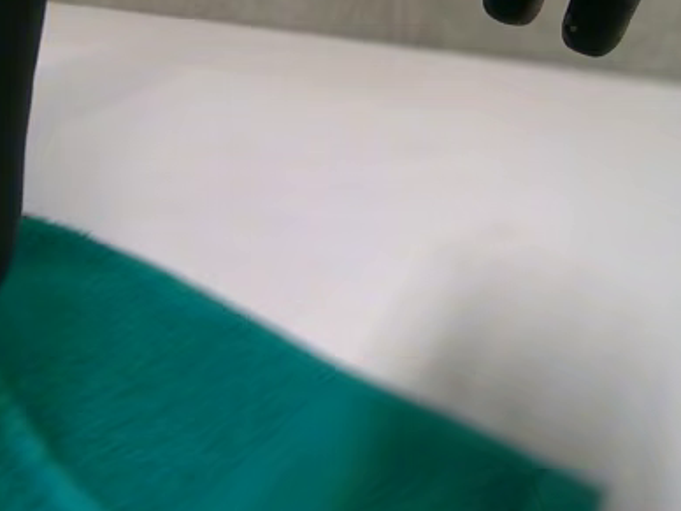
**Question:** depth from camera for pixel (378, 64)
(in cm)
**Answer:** Around 66.3 centimeters

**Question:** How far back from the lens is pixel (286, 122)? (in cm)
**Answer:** Around 52.5 centimeters

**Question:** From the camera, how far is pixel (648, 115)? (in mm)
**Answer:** Around 549 millimeters

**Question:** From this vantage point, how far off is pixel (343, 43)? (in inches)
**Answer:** Around 28.4 inches

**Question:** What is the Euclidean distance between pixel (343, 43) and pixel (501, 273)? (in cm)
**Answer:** Around 45.2 centimeters

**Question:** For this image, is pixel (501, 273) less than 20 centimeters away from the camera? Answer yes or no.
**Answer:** No

